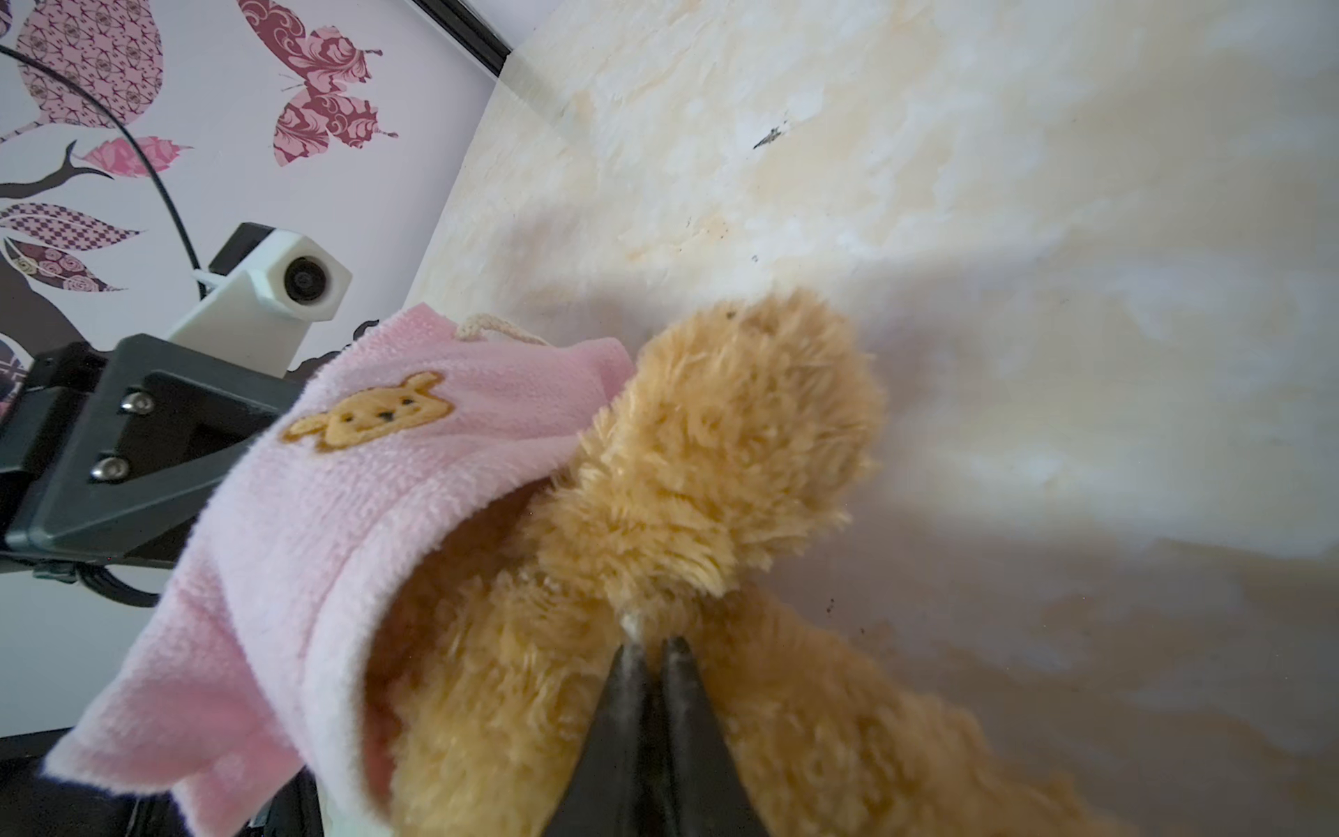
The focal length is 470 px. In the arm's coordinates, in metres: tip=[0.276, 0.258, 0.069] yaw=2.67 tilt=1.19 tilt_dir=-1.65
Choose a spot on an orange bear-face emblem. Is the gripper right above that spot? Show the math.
Orange bear-face emblem: pixel (370, 417)
Going straight down, the gripper lands at: (644, 665)
Gap right in the picture ~ -0.033 m
Gap up in the picture ~ 0.045 m
Picture right, in the arm's axes = (cos(yaw), sin(yaw)) = (cos(2.67), sin(2.67)) = (-0.891, 0.454)
Picture up, in the arm's axes = (-sin(yaw), cos(yaw)) = (-0.454, -0.891)
Move = gap right * picture right + gap up * picture up = -0.033 * (-0.891, 0.454) + 0.045 * (-0.454, -0.891) = (0.009, -0.055) m
New position = tip + move = (0.276, 0.258) + (0.009, -0.055) = (0.285, 0.203) m
Length of the move = sqrt(0.009**2 + (-0.055)**2) = 0.056 m
Lined up (within 0.02 m)? 0.056 >= 0.02, so no
